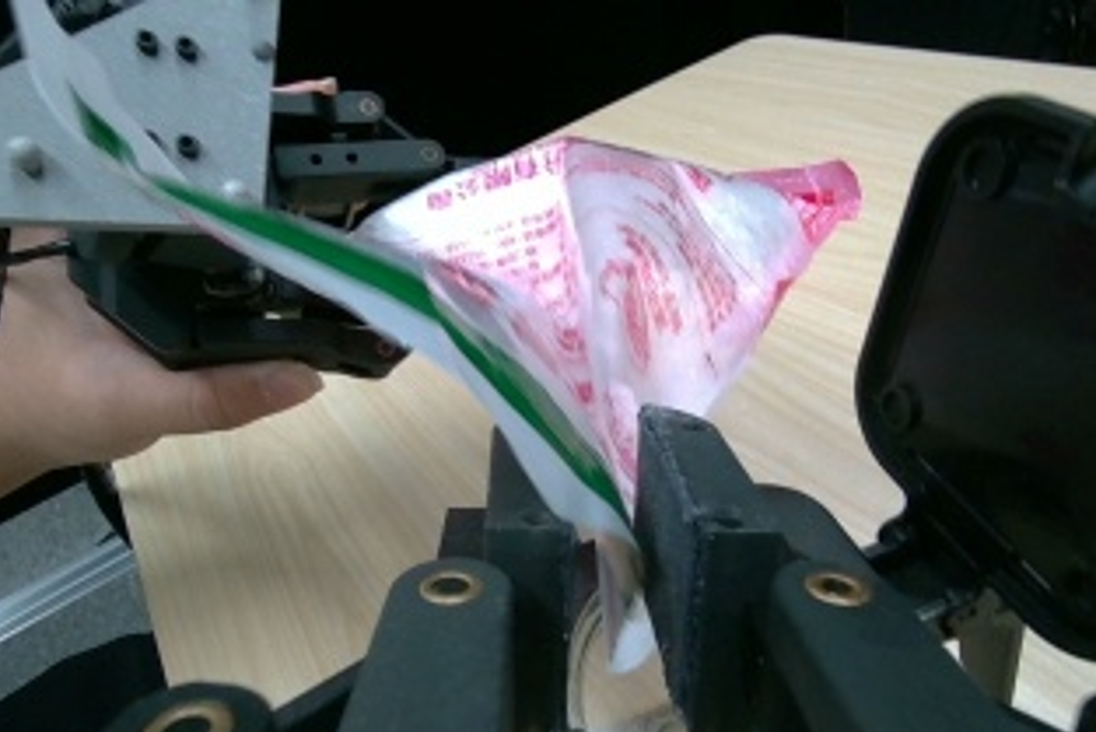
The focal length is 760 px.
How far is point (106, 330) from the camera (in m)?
0.22
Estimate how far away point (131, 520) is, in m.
0.35
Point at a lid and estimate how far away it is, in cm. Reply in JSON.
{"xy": [1066, 373], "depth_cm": 11.4}
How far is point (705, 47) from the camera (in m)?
1.41
